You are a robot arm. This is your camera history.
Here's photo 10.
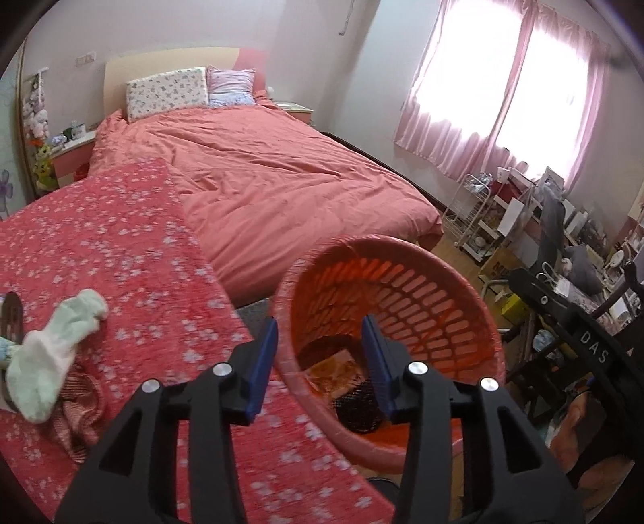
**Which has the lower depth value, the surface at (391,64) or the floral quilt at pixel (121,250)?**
The floral quilt at pixel (121,250) is closest.

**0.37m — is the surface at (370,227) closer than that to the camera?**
No

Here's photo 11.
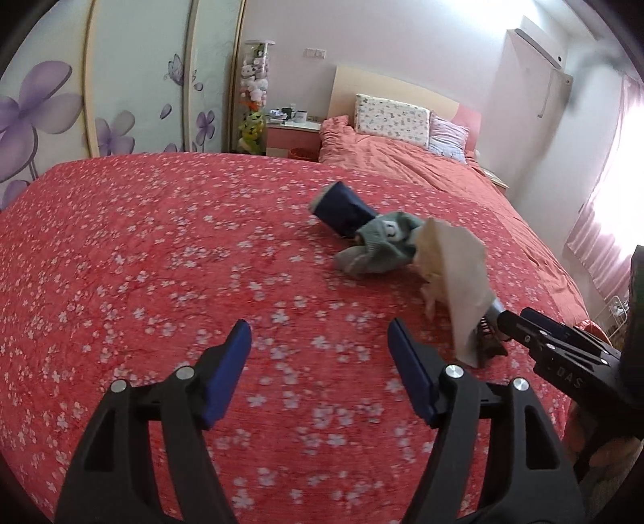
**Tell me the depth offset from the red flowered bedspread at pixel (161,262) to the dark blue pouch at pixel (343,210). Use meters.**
The dark blue pouch at pixel (343,210) sits 0.05m further back.

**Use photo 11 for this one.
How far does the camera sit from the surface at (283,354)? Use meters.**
Somewhere near 0.16m.

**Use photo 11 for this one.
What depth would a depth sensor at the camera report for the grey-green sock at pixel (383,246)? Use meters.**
Roughly 0.21m.

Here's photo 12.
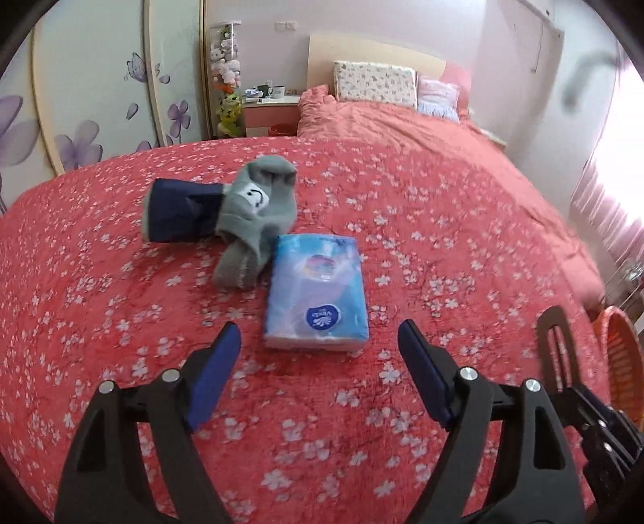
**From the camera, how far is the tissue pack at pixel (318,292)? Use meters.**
Its depth is about 0.13m.

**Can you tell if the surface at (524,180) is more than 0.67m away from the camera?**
Yes

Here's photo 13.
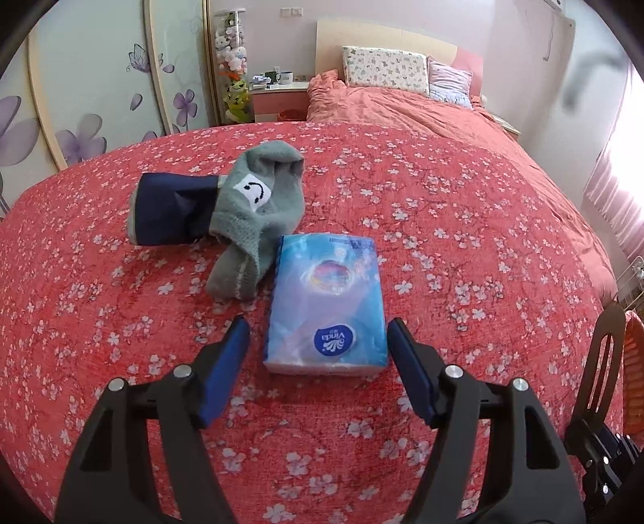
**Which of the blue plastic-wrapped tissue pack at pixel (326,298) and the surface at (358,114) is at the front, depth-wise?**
That would be the blue plastic-wrapped tissue pack at pixel (326,298).

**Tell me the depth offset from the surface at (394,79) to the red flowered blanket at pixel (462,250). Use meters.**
Around -1.22m, I think.

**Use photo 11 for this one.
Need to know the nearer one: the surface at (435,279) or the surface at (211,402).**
Looks like the surface at (211,402).

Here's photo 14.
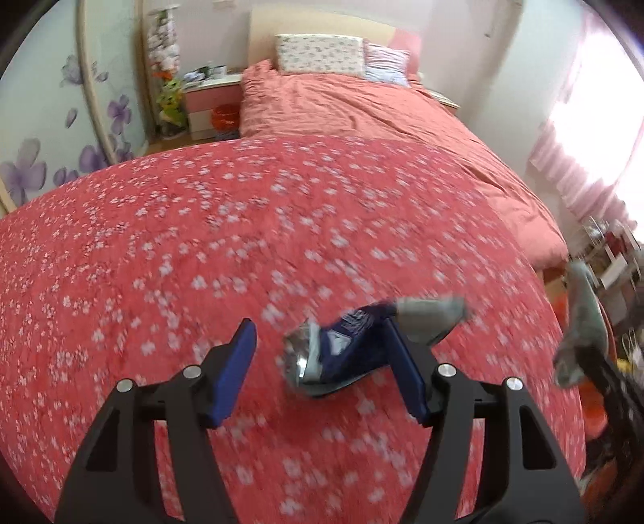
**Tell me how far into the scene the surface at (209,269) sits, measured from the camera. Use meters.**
That's 0.18m.

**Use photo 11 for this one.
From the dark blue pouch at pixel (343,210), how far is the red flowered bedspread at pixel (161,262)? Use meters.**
About 0.19m apart.

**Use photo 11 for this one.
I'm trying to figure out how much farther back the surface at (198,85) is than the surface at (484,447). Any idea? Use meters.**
Roughly 1.00m.

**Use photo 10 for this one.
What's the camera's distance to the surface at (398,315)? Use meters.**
The surface at (398,315) sits about 0.38m away.

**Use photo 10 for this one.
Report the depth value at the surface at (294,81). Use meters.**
2.12m, roughly.

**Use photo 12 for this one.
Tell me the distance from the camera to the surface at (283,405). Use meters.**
Looks like 0.11m.

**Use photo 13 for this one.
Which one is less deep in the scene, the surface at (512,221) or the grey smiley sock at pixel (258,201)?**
It's the grey smiley sock at pixel (258,201).

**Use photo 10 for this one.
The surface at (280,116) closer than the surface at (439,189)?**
Yes

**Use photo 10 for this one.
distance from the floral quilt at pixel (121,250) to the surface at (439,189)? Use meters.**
Just about 2.52m.

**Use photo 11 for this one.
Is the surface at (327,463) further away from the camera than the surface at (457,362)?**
No

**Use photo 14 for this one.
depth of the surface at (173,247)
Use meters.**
About 0.19m from the camera.

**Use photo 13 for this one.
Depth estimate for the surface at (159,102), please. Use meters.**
0.97m.

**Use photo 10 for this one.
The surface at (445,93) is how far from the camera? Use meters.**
It's roughly 1.68m from the lens.

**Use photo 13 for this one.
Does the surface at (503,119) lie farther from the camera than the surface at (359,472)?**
Yes

